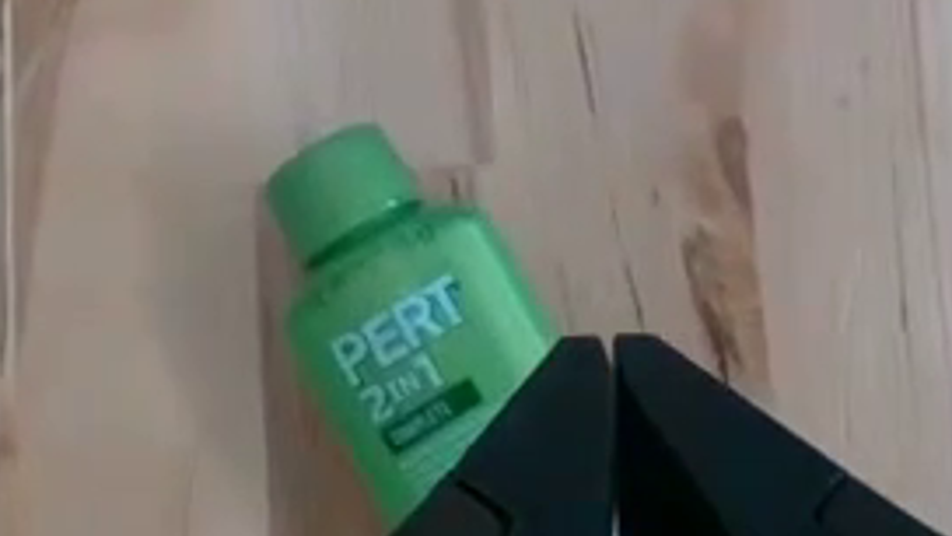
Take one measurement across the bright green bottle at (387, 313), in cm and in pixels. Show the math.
Physical size: about 3.6 cm
Edge pixels: (301, 363), (505, 246)
Size in pixels = sqrt((505 - 301)^2 + (363 - 246)^2) = 235 px
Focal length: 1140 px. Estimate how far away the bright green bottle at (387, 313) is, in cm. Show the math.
Distance from the camera = focal length * physical size / size in pixels = 1140 * 3.6 / 235 = 17.5 cm
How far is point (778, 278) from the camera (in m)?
0.196
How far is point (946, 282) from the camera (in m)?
0.195
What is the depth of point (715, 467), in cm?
7.6
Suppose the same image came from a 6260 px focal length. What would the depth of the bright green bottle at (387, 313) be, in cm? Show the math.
Distance from the camera = focal length * physical size / size in pixels = 6260 * 3.6 / 235 = 95.9 cm
